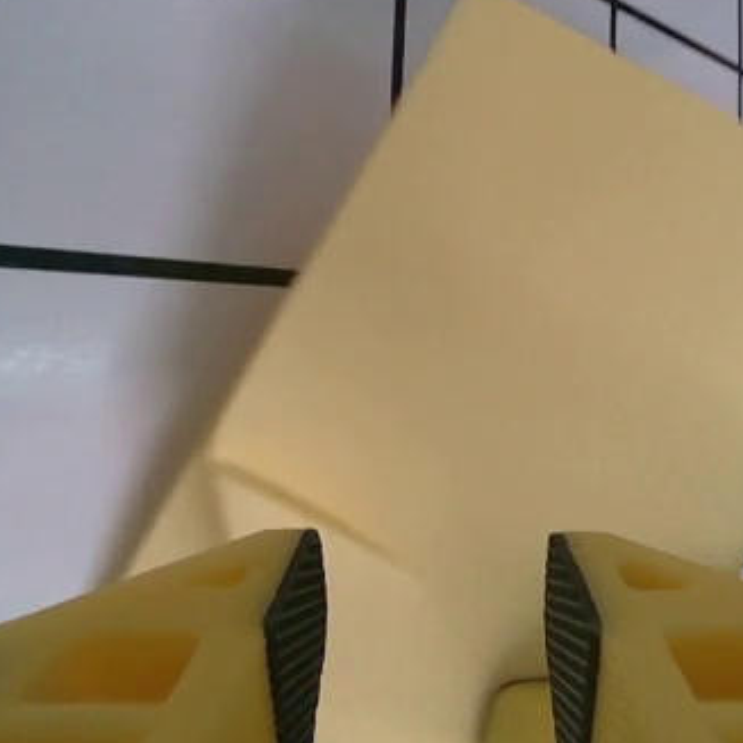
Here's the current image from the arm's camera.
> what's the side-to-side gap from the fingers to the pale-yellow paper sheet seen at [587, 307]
Something like 2.6 centimetres right.
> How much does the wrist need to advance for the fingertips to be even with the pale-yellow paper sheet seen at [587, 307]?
The pale-yellow paper sheet seen at [587, 307]: 6.5 centimetres.
